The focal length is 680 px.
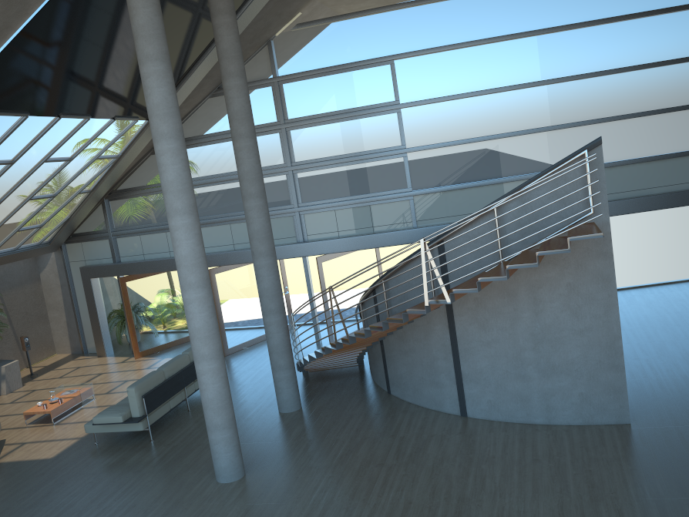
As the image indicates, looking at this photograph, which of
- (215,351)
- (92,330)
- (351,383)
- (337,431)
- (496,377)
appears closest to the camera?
(215,351)

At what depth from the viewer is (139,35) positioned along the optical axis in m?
8.04

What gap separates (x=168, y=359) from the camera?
618 inches

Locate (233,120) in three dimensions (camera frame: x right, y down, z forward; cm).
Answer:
(-168, -210, 1038)

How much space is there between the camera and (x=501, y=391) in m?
9.26

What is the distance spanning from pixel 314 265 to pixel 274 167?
507 inches

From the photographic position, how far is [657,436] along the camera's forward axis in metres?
8.21

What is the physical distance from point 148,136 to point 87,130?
6.85ft

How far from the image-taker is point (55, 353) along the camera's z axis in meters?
18.1

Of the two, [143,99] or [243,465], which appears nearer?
[243,465]

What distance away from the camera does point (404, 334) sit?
10.3 m

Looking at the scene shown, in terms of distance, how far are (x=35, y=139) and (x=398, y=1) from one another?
8.22m

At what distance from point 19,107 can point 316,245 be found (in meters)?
6.30

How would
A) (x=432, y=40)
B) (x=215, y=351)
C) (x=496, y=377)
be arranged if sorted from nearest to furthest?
(x=215, y=351), (x=496, y=377), (x=432, y=40)

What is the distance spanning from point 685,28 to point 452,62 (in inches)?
175

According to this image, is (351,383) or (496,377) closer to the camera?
(496,377)

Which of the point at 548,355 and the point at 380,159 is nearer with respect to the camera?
the point at 548,355

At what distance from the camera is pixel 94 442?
11.0 meters

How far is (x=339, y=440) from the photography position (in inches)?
377

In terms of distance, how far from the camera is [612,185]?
13.5 metres

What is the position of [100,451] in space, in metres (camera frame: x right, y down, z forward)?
(-3.75, 2.98, 10.57)

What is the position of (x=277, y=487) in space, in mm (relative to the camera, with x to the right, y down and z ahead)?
(-820, 2817, 8443)

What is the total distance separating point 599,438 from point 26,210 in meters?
11.4
